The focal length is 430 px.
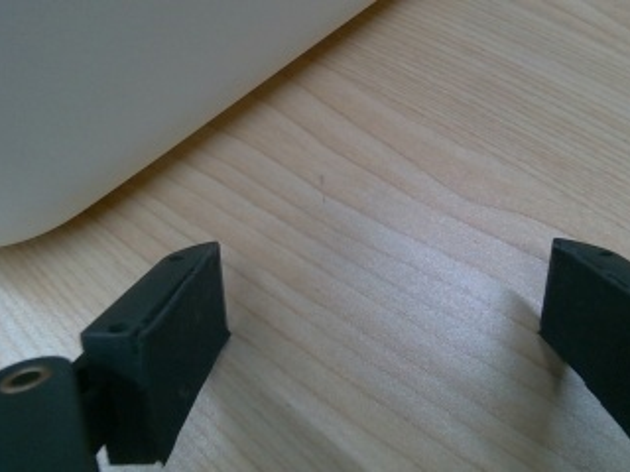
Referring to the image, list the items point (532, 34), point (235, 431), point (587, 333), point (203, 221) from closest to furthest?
point (587, 333) → point (235, 431) → point (203, 221) → point (532, 34)

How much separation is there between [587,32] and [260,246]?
14.5cm

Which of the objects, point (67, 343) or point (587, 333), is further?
point (67, 343)

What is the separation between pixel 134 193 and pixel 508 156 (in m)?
0.11

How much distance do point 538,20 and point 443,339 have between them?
0.13 meters

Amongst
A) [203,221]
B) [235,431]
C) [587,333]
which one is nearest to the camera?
[587,333]

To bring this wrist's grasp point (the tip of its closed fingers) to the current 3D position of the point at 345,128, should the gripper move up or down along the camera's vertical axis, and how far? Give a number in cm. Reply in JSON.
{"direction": "up", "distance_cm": 4.0}

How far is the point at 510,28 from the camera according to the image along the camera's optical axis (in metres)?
0.15

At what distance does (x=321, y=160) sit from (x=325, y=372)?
0.204ft

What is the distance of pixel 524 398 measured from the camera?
3.66 inches

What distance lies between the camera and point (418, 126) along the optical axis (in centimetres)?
13.3

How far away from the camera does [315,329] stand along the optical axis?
0.10 meters

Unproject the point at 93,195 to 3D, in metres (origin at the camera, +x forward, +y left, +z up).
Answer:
(0.117, 0.058, 0.011)

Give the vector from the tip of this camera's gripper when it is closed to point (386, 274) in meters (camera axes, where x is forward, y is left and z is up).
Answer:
(-0.001, -0.001, -0.004)

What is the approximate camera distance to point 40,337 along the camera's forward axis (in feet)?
0.35

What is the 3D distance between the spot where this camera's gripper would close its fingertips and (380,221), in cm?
1.2

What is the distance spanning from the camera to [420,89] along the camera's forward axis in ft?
0.46

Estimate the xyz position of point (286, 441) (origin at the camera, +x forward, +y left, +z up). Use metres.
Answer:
(0.093, 0.006, -0.044)

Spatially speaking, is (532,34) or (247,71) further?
(532,34)

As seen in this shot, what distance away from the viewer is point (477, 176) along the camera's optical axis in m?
0.12

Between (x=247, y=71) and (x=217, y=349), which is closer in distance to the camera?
(x=217, y=349)

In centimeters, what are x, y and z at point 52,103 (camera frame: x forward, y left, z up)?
(8.2, 4.8, 2.4)

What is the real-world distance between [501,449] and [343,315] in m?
0.04

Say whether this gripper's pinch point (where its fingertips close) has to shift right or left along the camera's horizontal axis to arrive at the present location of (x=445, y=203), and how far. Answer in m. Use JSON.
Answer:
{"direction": "right", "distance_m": 0.019}

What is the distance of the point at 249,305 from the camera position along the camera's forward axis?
0.11 metres

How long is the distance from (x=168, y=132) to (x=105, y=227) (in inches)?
1.28

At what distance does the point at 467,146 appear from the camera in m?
0.13
